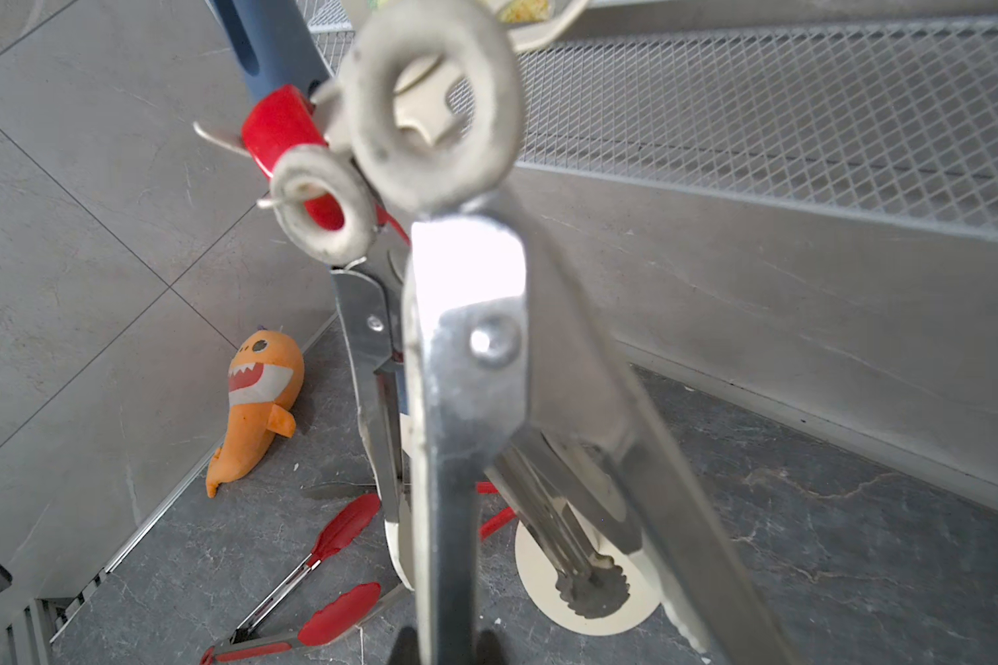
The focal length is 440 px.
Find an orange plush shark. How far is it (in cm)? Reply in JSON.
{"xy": [264, 376], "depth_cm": 59.4}
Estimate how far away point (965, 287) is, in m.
0.267
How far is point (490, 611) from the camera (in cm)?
41.9
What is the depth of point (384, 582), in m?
0.471
